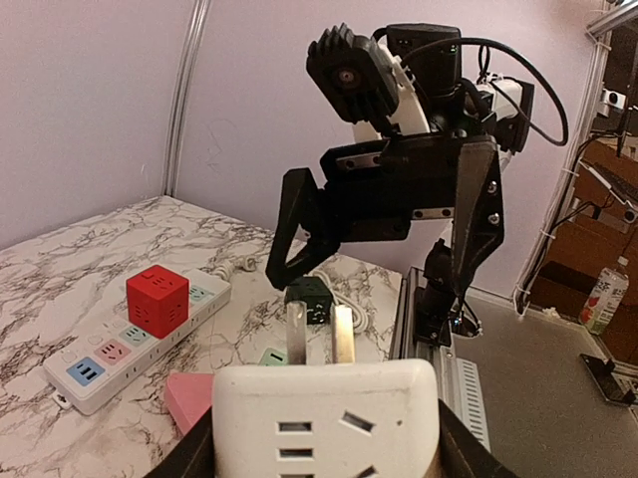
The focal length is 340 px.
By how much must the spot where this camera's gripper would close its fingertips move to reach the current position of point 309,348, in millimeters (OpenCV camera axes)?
(-24, 93, 372)

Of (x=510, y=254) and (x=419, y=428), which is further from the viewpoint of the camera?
(x=510, y=254)

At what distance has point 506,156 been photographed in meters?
0.484

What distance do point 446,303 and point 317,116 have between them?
20.39 inches

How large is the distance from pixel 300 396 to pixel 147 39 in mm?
894

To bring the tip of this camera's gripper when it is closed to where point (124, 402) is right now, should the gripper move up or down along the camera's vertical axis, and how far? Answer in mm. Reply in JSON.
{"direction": "down", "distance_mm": 115}

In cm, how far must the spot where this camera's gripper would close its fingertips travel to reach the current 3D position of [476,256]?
11.7

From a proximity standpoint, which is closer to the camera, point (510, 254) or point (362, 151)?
point (362, 151)

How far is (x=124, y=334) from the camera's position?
13.53 inches

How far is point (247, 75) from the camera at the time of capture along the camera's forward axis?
78.4cm

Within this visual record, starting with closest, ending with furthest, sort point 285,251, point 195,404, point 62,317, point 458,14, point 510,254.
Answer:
point 285,251, point 195,404, point 62,317, point 458,14, point 510,254

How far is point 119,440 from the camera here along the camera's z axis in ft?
0.811

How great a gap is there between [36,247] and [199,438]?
66.6cm

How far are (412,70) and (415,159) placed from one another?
0.294ft

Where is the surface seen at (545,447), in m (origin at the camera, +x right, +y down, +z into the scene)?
(0.305, 0.280, 0.340)

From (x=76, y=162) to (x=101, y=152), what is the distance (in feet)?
0.251

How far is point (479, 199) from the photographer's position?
152 millimetres

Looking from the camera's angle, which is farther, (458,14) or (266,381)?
(458,14)

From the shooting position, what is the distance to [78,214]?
63.0 centimetres

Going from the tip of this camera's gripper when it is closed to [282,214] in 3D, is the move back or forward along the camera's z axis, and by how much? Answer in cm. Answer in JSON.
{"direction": "forward", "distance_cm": 11.3}

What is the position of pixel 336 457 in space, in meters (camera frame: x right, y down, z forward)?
(0.002, 0.048, 0.066)

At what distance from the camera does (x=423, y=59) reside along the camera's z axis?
218mm

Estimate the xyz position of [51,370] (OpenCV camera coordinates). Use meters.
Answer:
(-0.286, 0.131, 0.254)

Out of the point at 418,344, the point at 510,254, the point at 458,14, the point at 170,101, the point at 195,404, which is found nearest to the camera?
the point at 195,404

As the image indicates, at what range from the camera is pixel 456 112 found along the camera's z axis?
27.8cm

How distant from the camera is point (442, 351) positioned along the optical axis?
51.8 centimetres

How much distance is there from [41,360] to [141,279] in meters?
0.171
